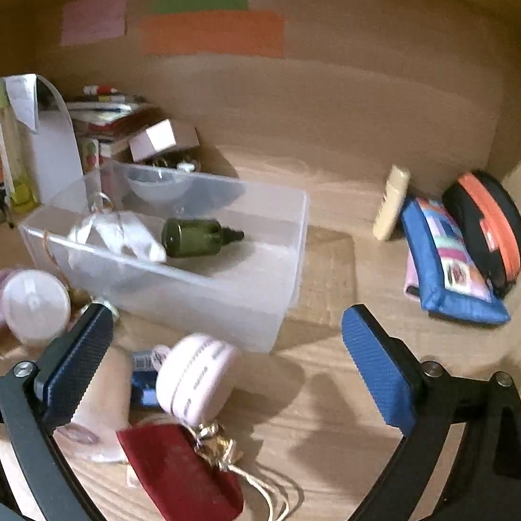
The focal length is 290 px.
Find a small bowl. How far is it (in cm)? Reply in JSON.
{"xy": [158, 189], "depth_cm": 35.8}
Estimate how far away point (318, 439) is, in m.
0.160
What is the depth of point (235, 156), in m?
0.417
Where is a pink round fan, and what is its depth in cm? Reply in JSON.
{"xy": [196, 380], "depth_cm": 14.7}
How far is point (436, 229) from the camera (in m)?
0.263
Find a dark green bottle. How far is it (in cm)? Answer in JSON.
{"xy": [200, 237], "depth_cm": 28.9}
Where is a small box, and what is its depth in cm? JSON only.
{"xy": [163, 137], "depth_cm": 35.5}
